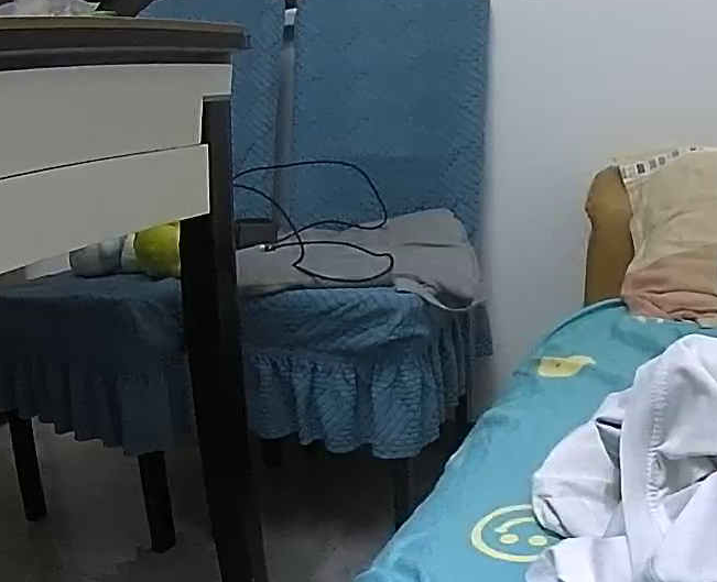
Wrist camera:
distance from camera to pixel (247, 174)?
approximately 1.50m
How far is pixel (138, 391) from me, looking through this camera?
approximately 1.22m
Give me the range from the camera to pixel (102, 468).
approximately 1.62m
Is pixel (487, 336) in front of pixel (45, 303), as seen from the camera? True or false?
false
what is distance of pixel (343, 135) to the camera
approximately 1.51m
